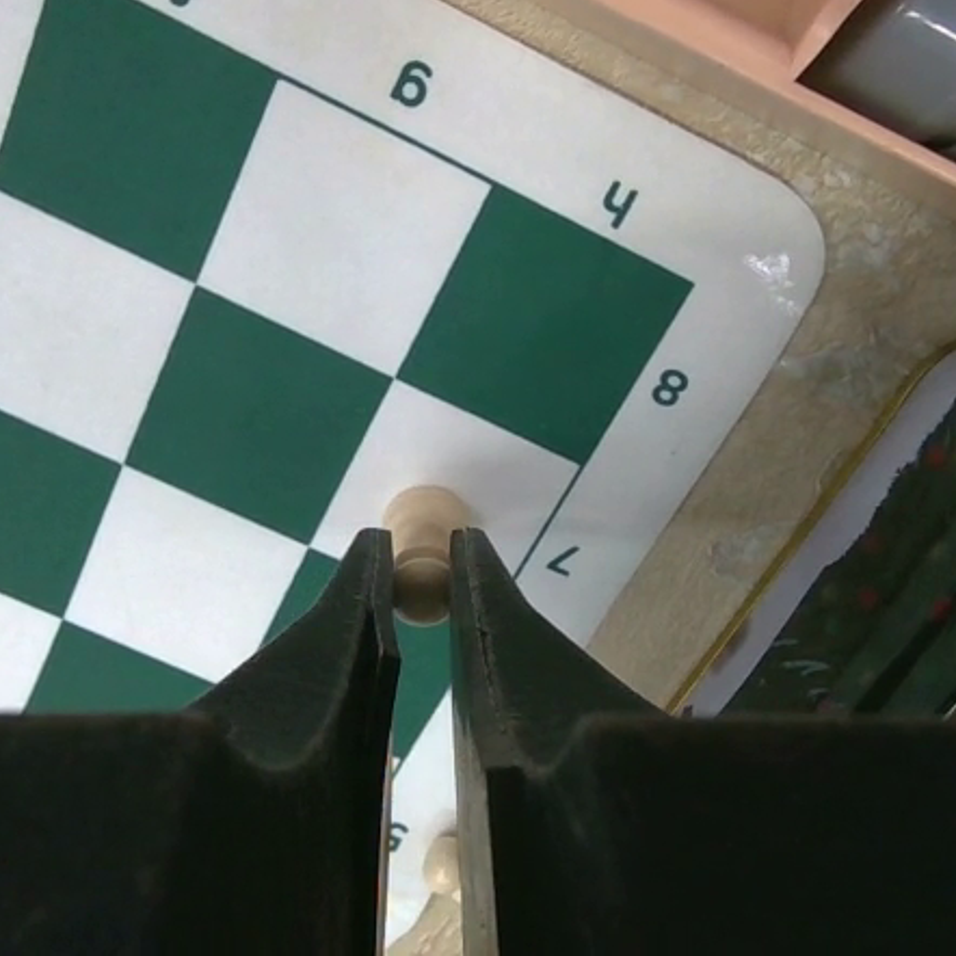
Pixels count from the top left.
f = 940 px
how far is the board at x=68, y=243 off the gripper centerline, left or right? For the board at x=68, y=243: 0.059 metres to the left.
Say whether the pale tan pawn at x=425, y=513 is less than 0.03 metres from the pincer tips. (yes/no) yes
